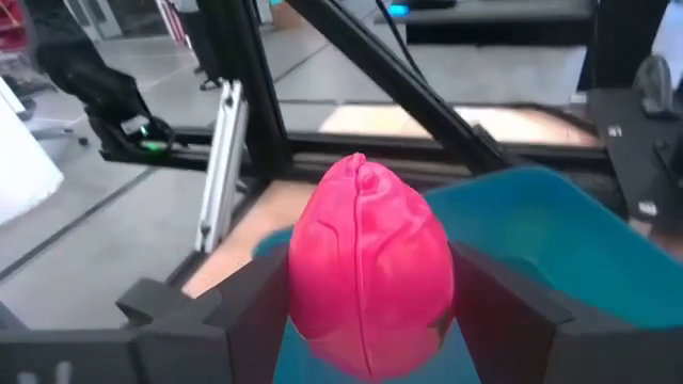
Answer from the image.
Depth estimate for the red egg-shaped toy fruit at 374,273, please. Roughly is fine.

around 3 inches

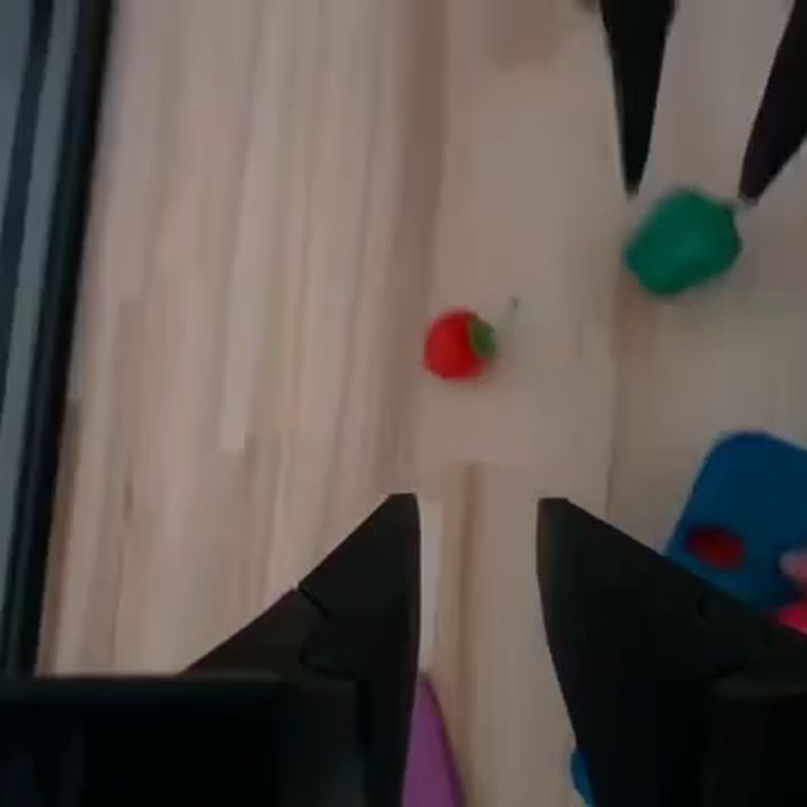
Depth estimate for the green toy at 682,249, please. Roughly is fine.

around 14 inches

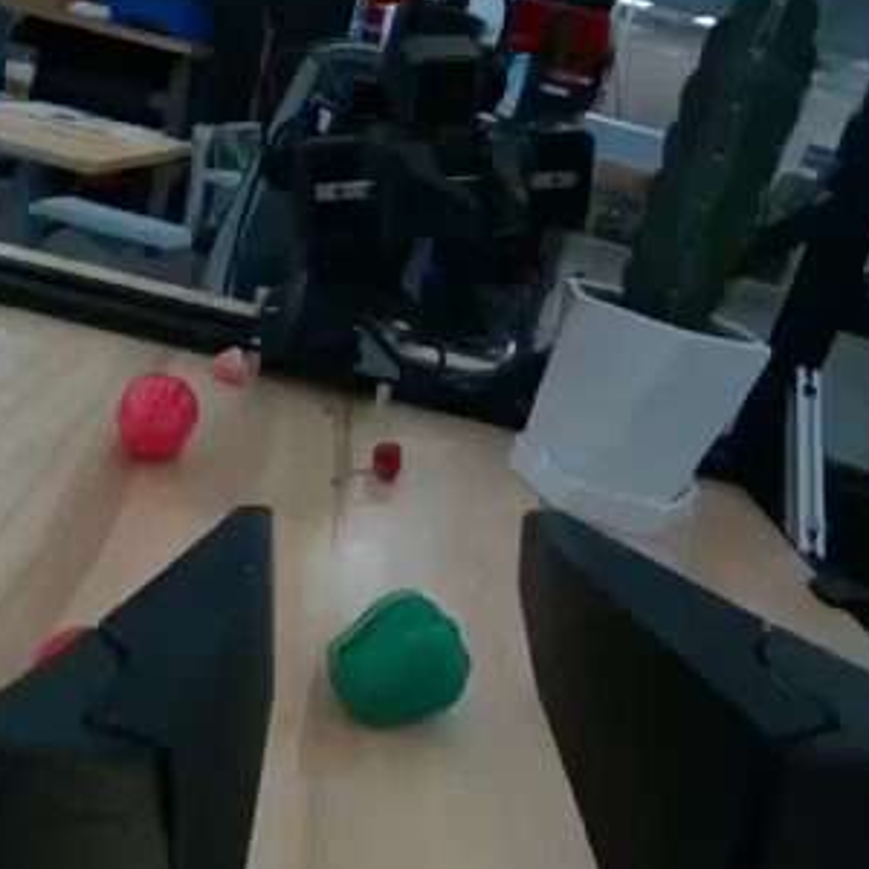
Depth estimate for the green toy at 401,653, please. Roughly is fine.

around 15 inches

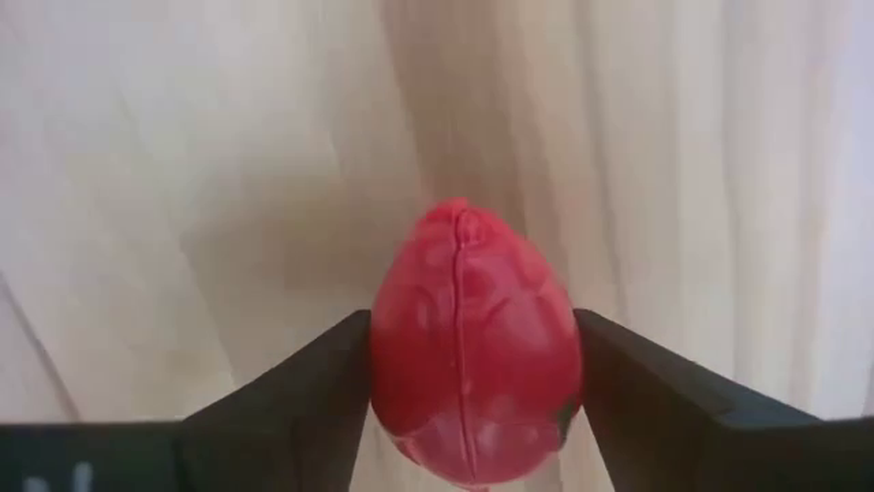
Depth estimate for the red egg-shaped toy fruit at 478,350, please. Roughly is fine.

around 3 inches

